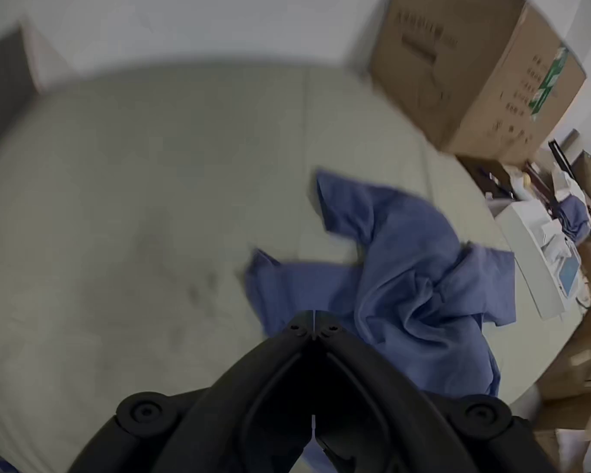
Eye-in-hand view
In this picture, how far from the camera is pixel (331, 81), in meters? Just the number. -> 0.609
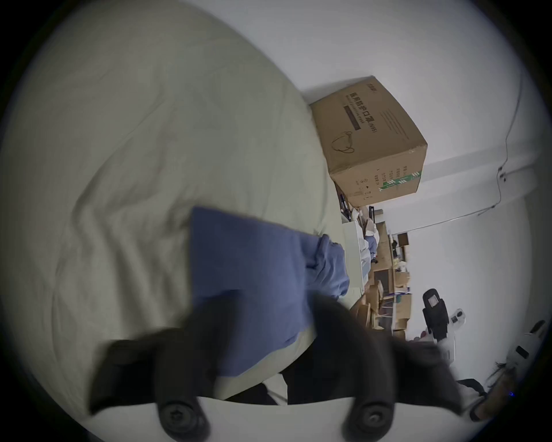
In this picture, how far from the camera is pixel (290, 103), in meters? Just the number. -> 0.555
